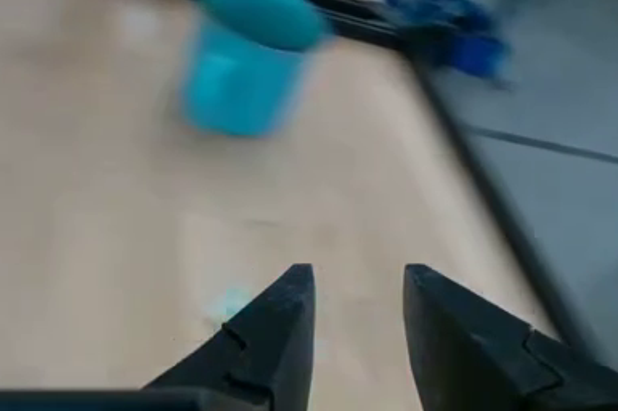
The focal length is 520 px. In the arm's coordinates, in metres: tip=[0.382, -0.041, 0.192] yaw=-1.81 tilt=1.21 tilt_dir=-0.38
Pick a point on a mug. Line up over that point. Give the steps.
Mug: pixel (248, 55)
Going straight down, the gripper lands: below the picture
Error right in the picture ≈ -0.017 m
Error up in the picture ≈ 0.278 m
Picture right, in the arm's axes = (cos(yaw), sin(yaw)) = (cos(-1.81), sin(-1.81)) = (-0.237, -0.972)
Picture up, in the arm's axes = (-sin(yaw), cos(yaw)) = (0.972, -0.237)
Move = error right × picture right + error up × picture up = -0.017 × (-0.237, -0.972) + 0.278 × (0.972, -0.237) = (0.274, -0.049) m
New position = tip + move = (0.382, -0.041) + (0.274, -0.049) = (0.656, -0.090) m
Distance to move = √(0.274² + (-0.049)²) = 0.278 m
Lined up to begin with (within 0.02 m)? 0.278 ≥ 0.02, so no
